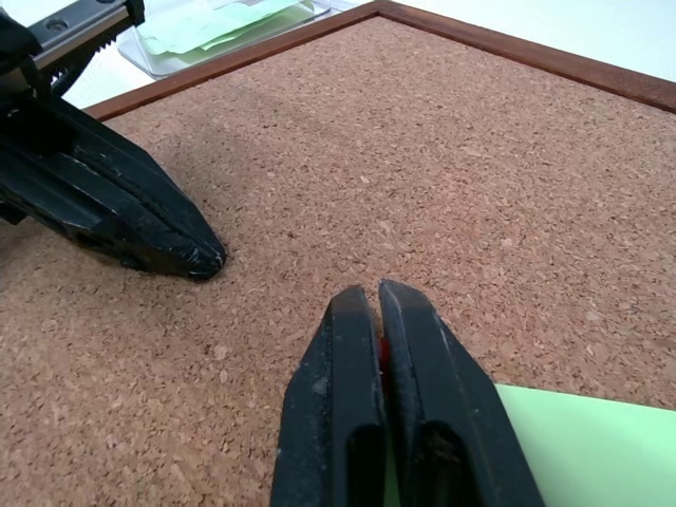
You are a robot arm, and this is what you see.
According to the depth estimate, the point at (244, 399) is 10 centimetres from the camera.
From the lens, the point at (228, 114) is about 19 centimetres away.
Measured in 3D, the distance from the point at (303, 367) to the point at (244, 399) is 3 centimetres.
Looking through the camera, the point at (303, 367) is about 7 centimetres away.
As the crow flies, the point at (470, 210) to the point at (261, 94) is 12 centimetres.
